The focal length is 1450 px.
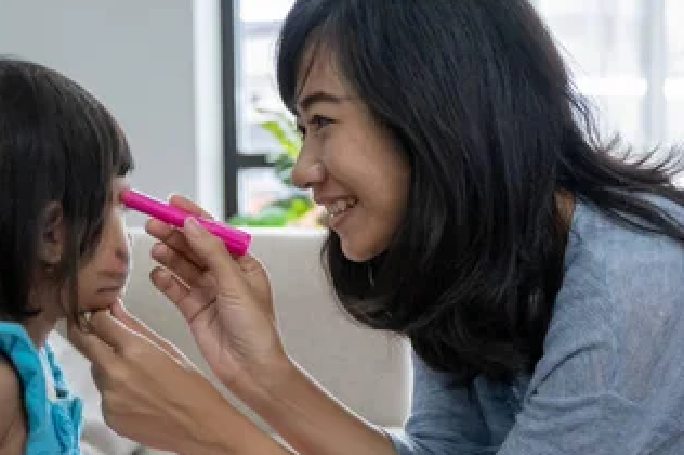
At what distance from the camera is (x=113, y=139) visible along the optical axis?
1.25 metres

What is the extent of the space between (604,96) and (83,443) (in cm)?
149

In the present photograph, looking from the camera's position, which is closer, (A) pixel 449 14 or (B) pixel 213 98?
(A) pixel 449 14

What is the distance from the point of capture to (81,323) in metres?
1.24

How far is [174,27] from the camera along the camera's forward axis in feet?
10.3

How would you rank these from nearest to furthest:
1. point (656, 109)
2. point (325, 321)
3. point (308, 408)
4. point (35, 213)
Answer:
point (35, 213) → point (308, 408) → point (325, 321) → point (656, 109)

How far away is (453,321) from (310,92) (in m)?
0.24

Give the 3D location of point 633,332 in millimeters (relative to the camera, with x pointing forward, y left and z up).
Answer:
(1172, -238, -85)

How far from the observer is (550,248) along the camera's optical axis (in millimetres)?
1263

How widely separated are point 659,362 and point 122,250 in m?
0.47

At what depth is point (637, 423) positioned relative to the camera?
1.18 meters

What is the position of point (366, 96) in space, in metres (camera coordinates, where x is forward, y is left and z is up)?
(1.23, -0.02, 0.11)

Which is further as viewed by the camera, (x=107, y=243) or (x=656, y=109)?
(x=656, y=109)

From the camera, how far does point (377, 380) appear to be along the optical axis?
7.60 ft

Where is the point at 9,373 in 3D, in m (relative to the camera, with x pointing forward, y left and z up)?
(1.13, 0.26, -0.11)

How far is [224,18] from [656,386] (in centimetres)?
251

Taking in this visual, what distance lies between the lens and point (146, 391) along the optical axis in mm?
1210

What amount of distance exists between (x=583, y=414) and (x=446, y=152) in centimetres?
24

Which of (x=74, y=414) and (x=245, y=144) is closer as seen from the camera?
(x=74, y=414)

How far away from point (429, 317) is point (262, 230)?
1122 mm

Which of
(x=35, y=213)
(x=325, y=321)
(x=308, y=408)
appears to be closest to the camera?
(x=35, y=213)

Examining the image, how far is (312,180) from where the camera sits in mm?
1279

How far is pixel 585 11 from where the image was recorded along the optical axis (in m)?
3.08
